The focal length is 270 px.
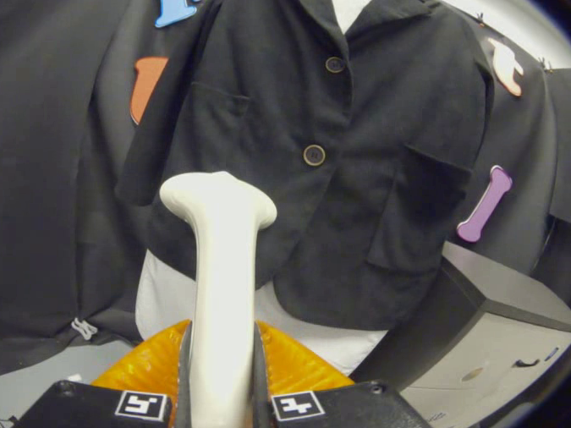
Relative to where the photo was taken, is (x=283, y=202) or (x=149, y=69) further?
(x=149, y=69)

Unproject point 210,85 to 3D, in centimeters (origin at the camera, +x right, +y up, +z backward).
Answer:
(-8.0, 17.2, -27.5)

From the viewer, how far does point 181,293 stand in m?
0.302

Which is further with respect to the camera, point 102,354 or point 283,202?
point 102,354

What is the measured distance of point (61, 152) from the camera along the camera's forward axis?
639mm

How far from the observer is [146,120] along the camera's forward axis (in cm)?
31.0

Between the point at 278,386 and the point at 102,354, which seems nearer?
the point at 278,386

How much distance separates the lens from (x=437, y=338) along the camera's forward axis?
250 mm

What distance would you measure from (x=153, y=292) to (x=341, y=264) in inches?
9.32

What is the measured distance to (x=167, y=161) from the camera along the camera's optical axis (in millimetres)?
296

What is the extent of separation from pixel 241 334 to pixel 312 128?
236 millimetres

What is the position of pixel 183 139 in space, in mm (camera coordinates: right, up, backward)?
(-114, 100, -286)

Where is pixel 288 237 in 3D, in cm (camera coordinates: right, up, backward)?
(0.4, -2.7, -27.9)

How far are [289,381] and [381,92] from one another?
311 millimetres

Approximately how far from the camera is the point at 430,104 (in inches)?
10.42

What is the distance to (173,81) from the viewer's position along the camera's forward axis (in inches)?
11.74

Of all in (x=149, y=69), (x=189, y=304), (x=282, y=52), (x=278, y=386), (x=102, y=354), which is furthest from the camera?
(x=102, y=354)

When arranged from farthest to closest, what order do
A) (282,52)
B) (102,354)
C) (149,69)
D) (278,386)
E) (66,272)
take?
(102,354), (66,272), (149,69), (282,52), (278,386)

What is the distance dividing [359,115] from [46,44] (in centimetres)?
87.9

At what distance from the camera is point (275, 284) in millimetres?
295

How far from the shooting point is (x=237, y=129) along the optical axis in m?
0.280

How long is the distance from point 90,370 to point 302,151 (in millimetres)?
1386

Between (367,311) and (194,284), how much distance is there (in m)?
0.208
